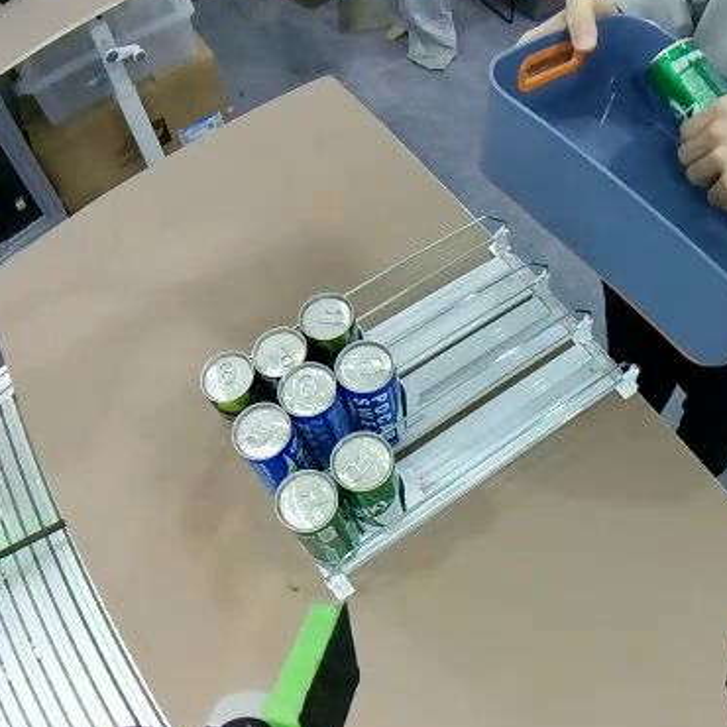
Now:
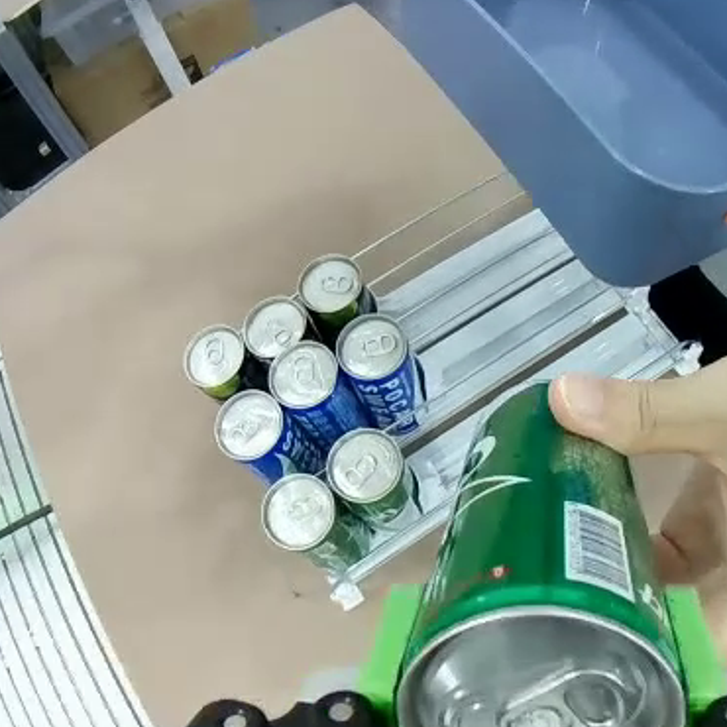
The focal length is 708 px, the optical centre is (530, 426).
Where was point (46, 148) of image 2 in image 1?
[22, 203]
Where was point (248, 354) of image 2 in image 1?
[257, 375]
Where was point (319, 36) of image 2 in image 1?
[299, 104]
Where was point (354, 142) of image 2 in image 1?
[334, 199]
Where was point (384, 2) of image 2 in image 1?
[345, 70]
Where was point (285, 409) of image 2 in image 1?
[293, 418]
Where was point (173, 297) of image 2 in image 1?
[176, 334]
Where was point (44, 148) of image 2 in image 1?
[20, 203]
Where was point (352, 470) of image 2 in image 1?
[352, 465]
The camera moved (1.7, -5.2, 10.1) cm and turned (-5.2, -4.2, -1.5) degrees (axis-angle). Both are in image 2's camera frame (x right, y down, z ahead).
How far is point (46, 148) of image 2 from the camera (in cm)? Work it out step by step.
Match in image 1: (22, 203)
Lens distortion: too large to triangulate
Estimated depth ≈ 149.4 cm
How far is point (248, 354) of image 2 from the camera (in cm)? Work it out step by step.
Match in image 1: (257, 375)
Lens distortion: too large to triangulate
Estimated depth ≈ 51.5 cm
